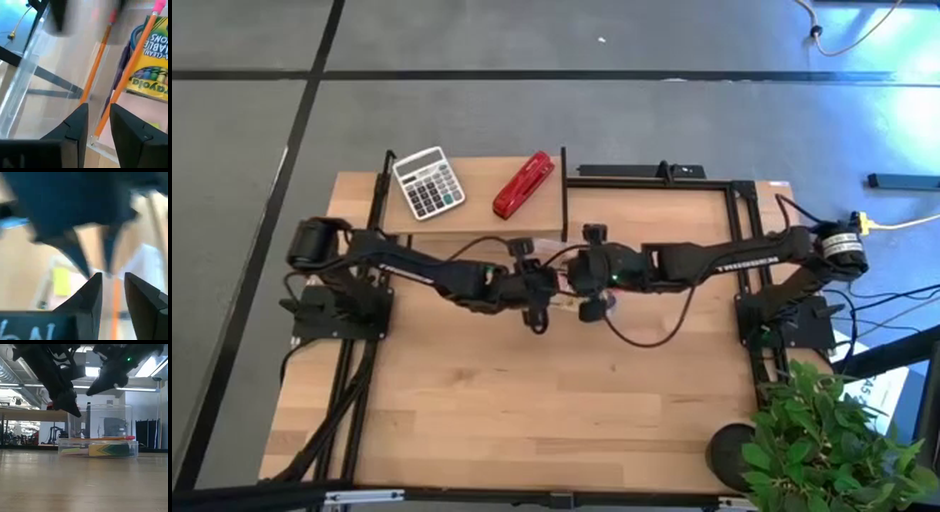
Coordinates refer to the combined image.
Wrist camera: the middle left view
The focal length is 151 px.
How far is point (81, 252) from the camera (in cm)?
15.4
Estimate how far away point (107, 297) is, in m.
0.294
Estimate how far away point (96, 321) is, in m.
0.078
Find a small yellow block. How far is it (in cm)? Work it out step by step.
Position in the image: (61, 281)
Endpoints: (61, 267), (61, 296)
Apparent size = 296 - 267 = 29 px
Real size ≈ 5.1 cm
Depth = focal length * real size / apparent size = 151 * 5.1 / 29 = 26.6 cm
